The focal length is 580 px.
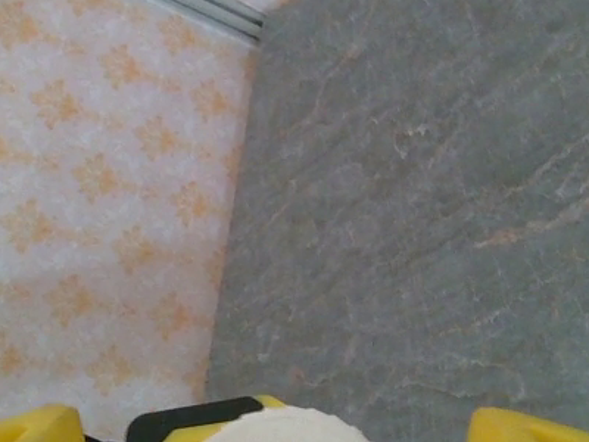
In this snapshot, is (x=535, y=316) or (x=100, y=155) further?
(x=100, y=155)

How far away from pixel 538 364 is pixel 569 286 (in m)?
0.050

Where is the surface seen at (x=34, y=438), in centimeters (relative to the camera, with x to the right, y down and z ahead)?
(-3.5, 2.9, 7.6)

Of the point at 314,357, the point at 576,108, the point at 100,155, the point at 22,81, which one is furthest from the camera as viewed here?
the point at 100,155

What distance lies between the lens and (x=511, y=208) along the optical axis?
0.389 meters

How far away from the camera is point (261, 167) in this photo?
2.206ft

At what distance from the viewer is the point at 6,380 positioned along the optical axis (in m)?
0.594

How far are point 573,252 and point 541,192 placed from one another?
4.6 cm

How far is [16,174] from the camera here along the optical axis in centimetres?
61.5

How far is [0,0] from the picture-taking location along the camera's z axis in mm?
617

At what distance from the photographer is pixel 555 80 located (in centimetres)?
38.3

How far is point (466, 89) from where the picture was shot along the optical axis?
17.48 inches

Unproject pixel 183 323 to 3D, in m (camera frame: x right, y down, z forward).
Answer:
(-0.140, 0.128, 0.717)

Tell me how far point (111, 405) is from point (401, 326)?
38.6 centimetres

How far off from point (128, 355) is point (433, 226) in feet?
1.350

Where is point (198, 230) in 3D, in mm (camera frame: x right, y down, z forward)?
(-125, 12, 739)

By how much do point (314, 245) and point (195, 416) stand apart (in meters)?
0.402

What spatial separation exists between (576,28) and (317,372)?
33.3 centimetres

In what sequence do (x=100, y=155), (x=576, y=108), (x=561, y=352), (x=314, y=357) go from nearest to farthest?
1. (x=561, y=352)
2. (x=576, y=108)
3. (x=314, y=357)
4. (x=100, y=155)

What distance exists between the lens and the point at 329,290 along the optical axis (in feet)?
1.717

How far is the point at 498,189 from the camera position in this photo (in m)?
0.401

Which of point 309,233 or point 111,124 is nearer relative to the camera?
point 309,233

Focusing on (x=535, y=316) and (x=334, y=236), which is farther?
(x=334, y=236)
